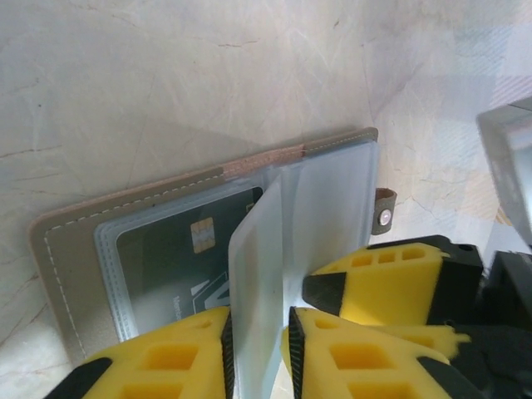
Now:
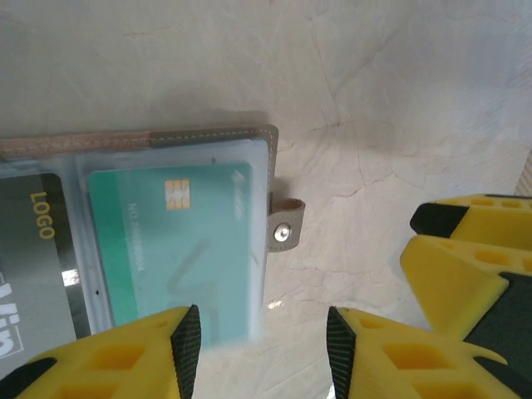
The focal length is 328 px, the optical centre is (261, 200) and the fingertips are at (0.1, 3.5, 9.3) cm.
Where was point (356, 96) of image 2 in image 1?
[389, 121]
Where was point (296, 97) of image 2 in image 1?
[346, 118]
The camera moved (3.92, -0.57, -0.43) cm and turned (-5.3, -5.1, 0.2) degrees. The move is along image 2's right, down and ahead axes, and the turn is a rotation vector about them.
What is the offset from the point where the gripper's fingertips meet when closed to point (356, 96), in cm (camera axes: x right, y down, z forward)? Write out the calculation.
Same point in image 1: (389, 121)
Lens distortion: small
Corrected for the turn = (389, 121) rotated by (5.3, 5.1, -0.2) degrees = (428, 84)
Disparity in x = 428 - 356 = 72 px
Pixels from centre = 428 - 261 = 167 px
Depth = (focal length * move right - pixels from centre * move ahead) / disparity = (328 * 3.92 - 167 * (-0.43)) / 72 = (1285.76 - (-71.81)) / 72 = 1357.57 / 72 = 18.9 cm
Right of the camera = (x - centre x) * depth / focal length = (356 - 261) * 18.9 / 328 = 5.5 cm
Down from the camera = (y - centre y) * depth / focal length = (96 - 200) * 18.9 / 328 = -6.0 cm
From the fingertips = (right, down, depth) - fingertips = (5.5, -6.0, 18.9) - (0.1, 3.5, 9.3) = (5.4, -9.5, 9.6) cm
Would closing now pinch that exact spot? no
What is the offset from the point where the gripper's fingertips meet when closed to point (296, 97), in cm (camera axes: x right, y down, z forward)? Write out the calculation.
Same point in image 1: (346, 118)
Lens distortion: small
Corrected for the turn = (346, 118) rotated by (5.3, 5.1, -0.2) degrees = (381, 82)
Disparity in x = 381 - 296 = 85 px
Pixels from centre = 381 - 261 = 120 px
Depth = (focal length * move right - pixels from centre * move ahead) / disparity = (328 * 3.92 - 120 * (-0.43)) / 85 = (1285.76 - (-51.6)) / 85 = 1337.36 / 85 = 15.7 cm
Right of the camera = (x - centre x) * depth / focal length = (296 - 261) * 15.7 / 328 = 1.7 cm
Down from the camera = (y - centre y) * depth / focal length = (97 - 200) * 15.7 / 328 = -4.9 cm
From the fingertips = (right, down, depth) - fingertips = (1.7, -4.9, 15.7) - (0.1, 3.5, 9.3) = (1.6, -8.4, 6.4) cm
Would closing now pinch that exact spot? no
